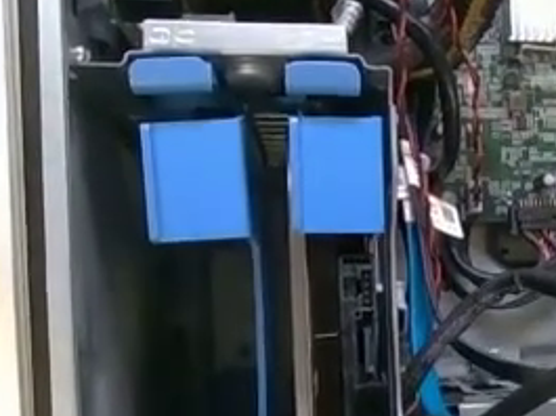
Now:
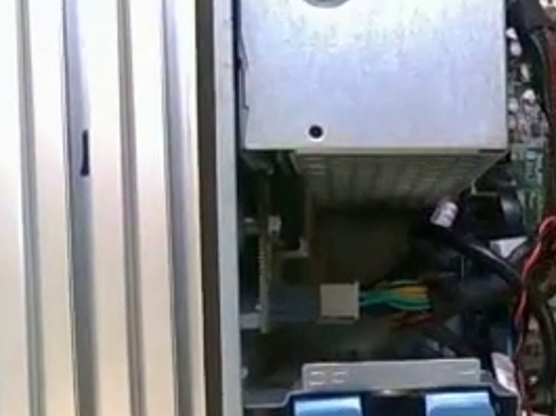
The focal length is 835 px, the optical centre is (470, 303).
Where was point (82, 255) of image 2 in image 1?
out of view
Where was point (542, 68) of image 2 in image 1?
out of view
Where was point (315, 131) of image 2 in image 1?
out of view
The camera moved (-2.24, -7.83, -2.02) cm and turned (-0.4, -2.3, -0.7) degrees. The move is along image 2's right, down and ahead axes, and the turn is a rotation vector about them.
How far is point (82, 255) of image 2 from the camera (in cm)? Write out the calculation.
Match in image 1: out of view, so can't triangulate
Depth by eye ≈ 34.1 cm
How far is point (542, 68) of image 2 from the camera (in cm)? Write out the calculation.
Match in image 1: out of view, so can't triangulate
Depth by eye ≈ 27.9 cm
